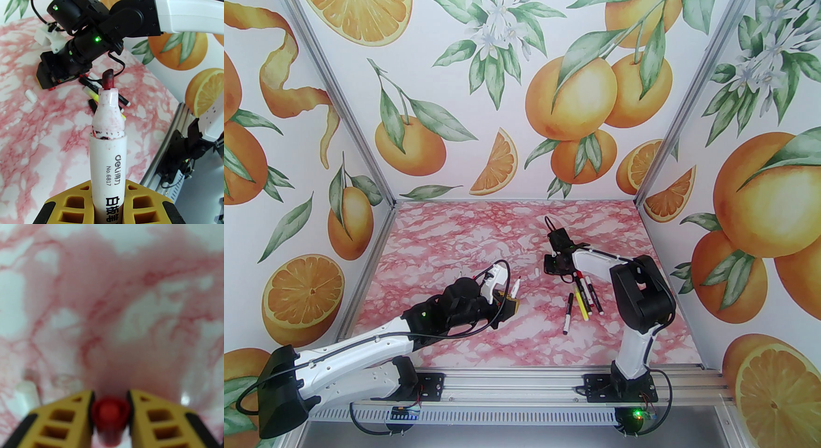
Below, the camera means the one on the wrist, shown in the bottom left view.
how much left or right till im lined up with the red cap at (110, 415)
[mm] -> left by 3 millimeters
